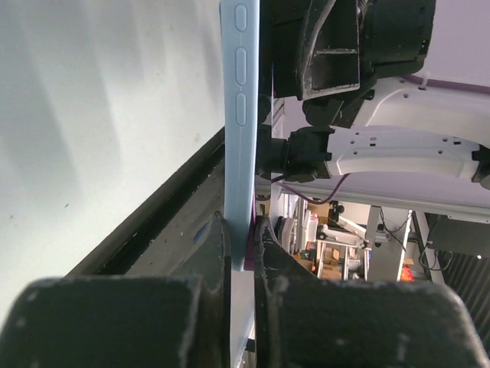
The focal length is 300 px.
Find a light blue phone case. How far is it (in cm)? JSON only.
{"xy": [240, 14], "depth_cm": 8.4}
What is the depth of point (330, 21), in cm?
19.3
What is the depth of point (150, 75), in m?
0.26
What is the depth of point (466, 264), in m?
3.81
